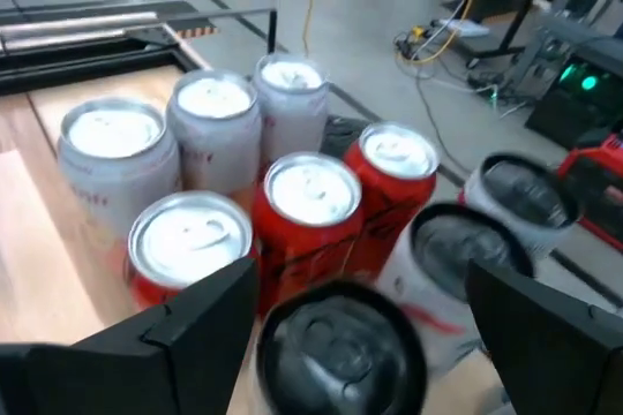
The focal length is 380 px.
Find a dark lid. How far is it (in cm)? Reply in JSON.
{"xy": [339, 352], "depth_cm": 11.7}
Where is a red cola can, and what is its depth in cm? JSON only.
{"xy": [190, 236], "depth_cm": 17.1}
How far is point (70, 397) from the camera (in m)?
0.04
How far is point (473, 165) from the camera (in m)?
2.04
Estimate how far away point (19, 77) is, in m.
0.45
